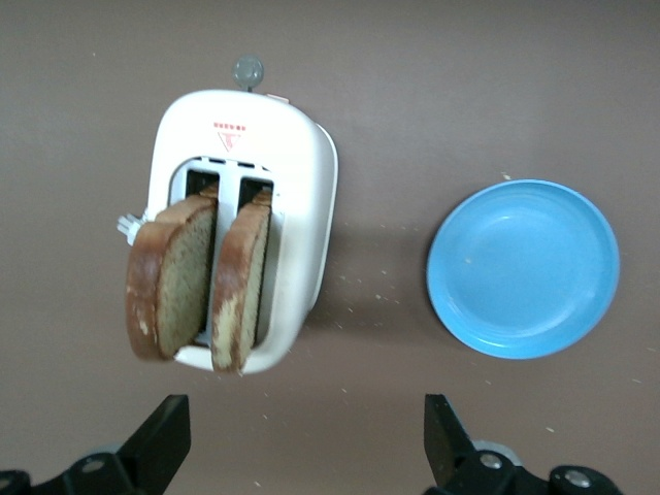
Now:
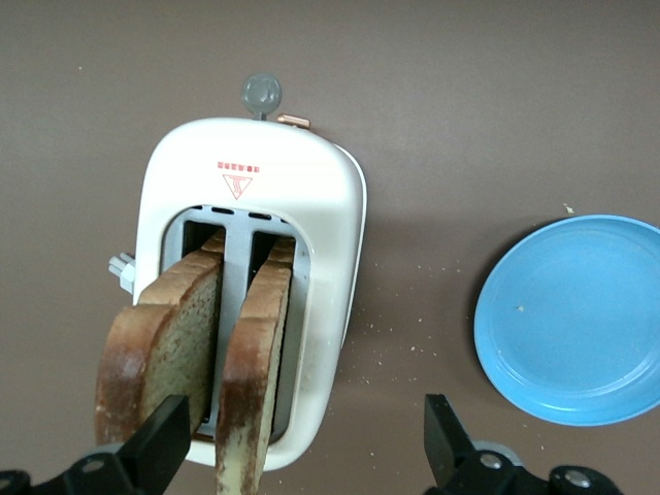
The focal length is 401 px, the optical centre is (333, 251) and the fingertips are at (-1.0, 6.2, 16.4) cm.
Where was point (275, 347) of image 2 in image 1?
[256, 251]
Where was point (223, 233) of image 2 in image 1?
[217, 182]
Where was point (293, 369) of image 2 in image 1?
[272, 288]
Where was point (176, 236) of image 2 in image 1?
[181, 181]
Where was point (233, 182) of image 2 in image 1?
[226, 138]
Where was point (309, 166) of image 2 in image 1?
[284, 126]
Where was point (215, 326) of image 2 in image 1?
[210, 254]
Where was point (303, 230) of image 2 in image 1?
[280, 176]
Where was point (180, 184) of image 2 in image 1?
[185, 139]
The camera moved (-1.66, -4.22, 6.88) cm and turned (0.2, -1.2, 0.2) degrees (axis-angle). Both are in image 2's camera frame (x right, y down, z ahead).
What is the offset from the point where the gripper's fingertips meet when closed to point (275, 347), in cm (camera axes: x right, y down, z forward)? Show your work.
Match in image 1: (256, 251)
Lens distortion: small
Without the rotation = (256, 251) rotated by (-0.2, 1.2, -0.2) degrees = (265, 253)
Parallax in y = 253 − 347 = -94 px
Pixels from centre = 253 − 251 = 2 px
Depth = (focal length × move down − pixels from centre × move ahead) / parallax = (401 × (-4.22) − 2 × 6.88) / (-94) = (-1692.22 − 13.76) / (-94) = -1705.98 / (-94) = 18.1 cm
Right of the camera = (x − centre x) × depth / focal length = (275 − 333) × 18.1 / 401 = -2.6 cm
Down from the camera = (y − centre y) × depth / focal length = (347 − 251) × 18.1 / 401 = 4.3 cm
From the fingertips = (right, down, depth) − fingertips = (-2.6, 4.3, 18.1) − (-1.0, 6.2, 16.4) = (-1.6, -1.9, 1.7) cm
If I closed now, would that point be between the fingertips? no
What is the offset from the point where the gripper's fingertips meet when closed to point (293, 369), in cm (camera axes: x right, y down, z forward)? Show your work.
Match in image 1: (272, 288)
Lens distortion: small
Without the rotation = (272, 288) rotated by (-0.2, 1.2, -0.2) degrees = (281, 289)
Parallax in y = 289 − 369 = -80 px
Pixels from centre = 289 − 251 = 38 px
Depth = (focal length × move down − pixels from centre × move ahead) / parallax = (401 × (-4.22) − 38 × 6.88) / (-80) = (-1692.22 − 261.44) / (-80) = -1953.66 / (-80) = 24.4 cm
Right of the camera = (x − centre x) × depth / focal length = (293 − 333) × 24.4 / 401 = -2.4 cm
Down from the camera = (y − centre y) × depth / focal length = (369 − 251) × 24.4 / 401 = 7.2 cm
From the fingertips = (right, down, depth) − fingertips = (-2.4, 7.2, 24.4) − (-1.0, 6.2, 16.4) = (-1.4, 1.0, 8.0) cm
If I closed now, would that point be between the fingertips? no
